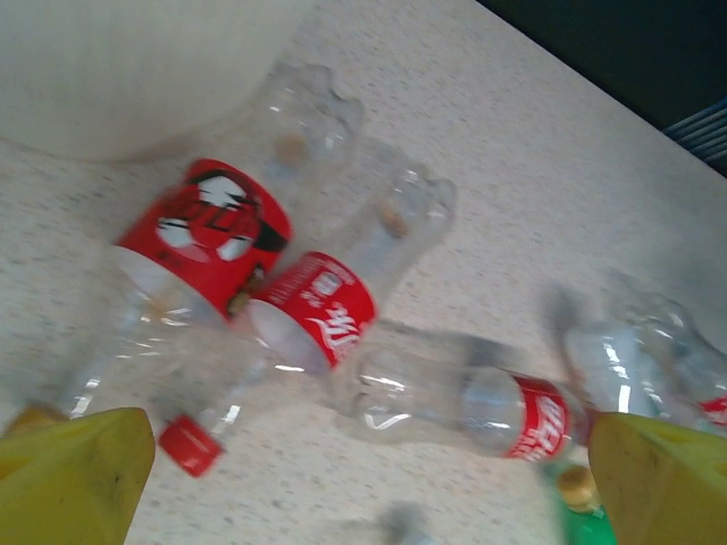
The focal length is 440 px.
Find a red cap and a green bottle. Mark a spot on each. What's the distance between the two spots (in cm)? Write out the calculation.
Red cap: pixel (185, 439), depth ≈ 20.8 cm
Green bottle: pixel (584, 516), depth ≈ 33.7 cm
Difference in the image plane ≈ 27.7 cm
Depth difference = 33.7 − 20.8 = 12.9 cm
Straight-line distance = √(difference in the image plane² + depth difference²) = √(27.7² + 12.9²) = 30.6 cm
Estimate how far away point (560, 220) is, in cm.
46.4
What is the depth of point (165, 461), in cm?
23.8
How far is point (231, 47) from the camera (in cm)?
18.5
